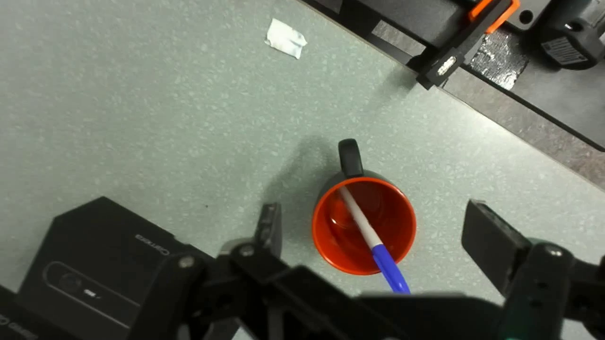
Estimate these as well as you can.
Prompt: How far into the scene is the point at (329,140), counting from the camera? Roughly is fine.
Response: 38 centimeters

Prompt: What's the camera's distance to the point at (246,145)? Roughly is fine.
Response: 38 centimeters

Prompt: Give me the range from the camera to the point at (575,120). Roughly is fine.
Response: 35 centimeters

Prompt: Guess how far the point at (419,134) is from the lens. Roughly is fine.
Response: 37 centimeters

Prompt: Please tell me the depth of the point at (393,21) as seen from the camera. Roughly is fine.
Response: 34 centimeters

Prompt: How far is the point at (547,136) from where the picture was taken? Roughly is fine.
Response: 36 centimeters

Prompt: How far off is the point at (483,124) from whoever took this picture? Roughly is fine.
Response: 36 centimeters

